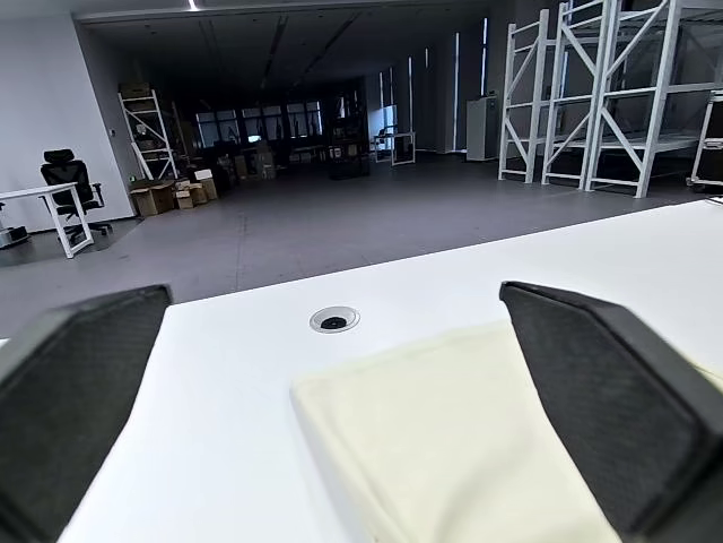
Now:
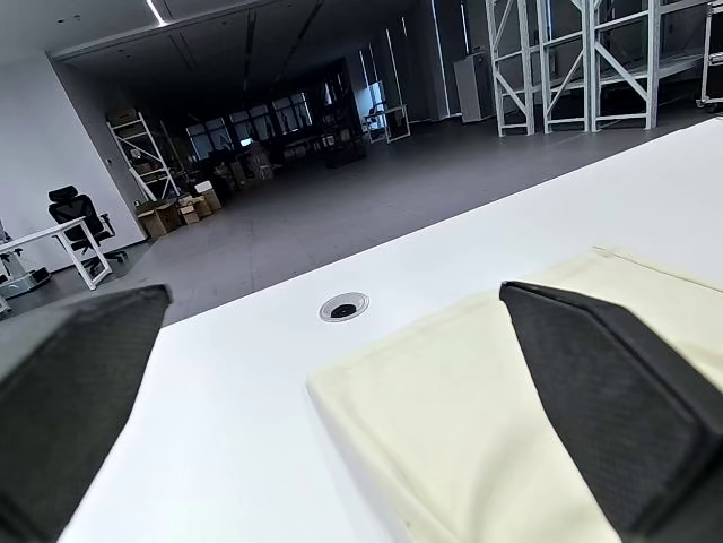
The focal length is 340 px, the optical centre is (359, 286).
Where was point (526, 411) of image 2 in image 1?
[499, 446]
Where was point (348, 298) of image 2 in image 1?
[340, 311]
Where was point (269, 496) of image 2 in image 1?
[242, 494]
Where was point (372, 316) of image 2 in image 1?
[361, 332]
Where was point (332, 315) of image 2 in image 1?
[322, 325]
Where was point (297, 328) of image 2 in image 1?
[286, 332]
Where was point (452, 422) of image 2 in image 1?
[428, 447]
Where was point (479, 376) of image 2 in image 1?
[458, 406]
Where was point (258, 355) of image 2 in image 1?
[243, 353]
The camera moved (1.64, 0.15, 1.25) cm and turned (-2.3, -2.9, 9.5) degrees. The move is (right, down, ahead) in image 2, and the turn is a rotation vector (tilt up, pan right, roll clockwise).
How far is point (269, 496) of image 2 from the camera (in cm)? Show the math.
In image 1: (242, 494)
Lens distortion: small
Without the rotation = (242, 494) rotated by (2.3, 2.9, -9.5) degrees = (297, 487)
Disparity in x = 297 - 269 = 28 px
Pixels from centre = 297 - 359 = -62 px
Depth = (focal length * move right - pixels from centre * move ahead) / disparity = (340 * 1.64 - (-62) * 1.25) / 28 = (557.6 - (-77.5)) / 28 = 635.1 / 28 = 22.7 cm
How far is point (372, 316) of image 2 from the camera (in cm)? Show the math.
In image 1: (361, 332)
Lens distortion: small
Without the rotation = (361, 332) rotated by (2.3, 2.9, -9.5) degrees = (385, 316)
Disparity in x = 385 - 372 = 13 px
Pixels from centre = 385 - 359 = 26 px
Depth = (focal length * move right - pixels from centre * move ahead) / disparity = (340 * 1.64 - 26 * 1.25) / 13 = (557.6 - 32.5) / 13 = 525.1 / 13 = 40.4 cm
